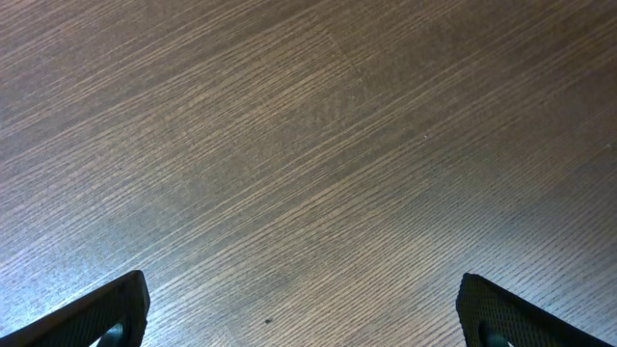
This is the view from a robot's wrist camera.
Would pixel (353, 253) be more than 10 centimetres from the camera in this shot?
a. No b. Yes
b. Yes

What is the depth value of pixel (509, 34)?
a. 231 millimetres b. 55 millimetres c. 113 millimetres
a. 231 millimetres

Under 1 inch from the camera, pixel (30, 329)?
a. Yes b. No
b. No

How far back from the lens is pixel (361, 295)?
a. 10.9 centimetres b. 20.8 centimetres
b. 20.8 centimetres

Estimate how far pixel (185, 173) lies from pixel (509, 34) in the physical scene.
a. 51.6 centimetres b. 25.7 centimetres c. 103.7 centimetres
b. 25.7 centimetres

